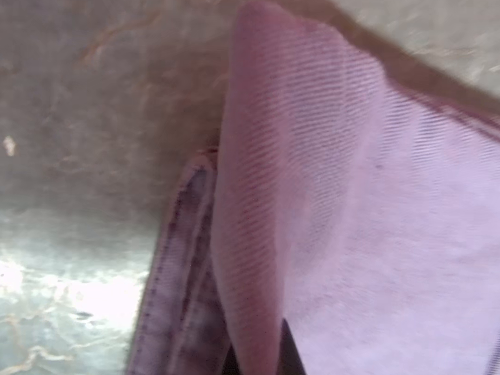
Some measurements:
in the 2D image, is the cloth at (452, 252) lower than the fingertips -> no
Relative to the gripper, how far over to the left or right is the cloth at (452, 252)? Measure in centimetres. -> right 9.0 cm
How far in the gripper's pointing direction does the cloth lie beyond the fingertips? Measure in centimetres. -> 5.1 cm
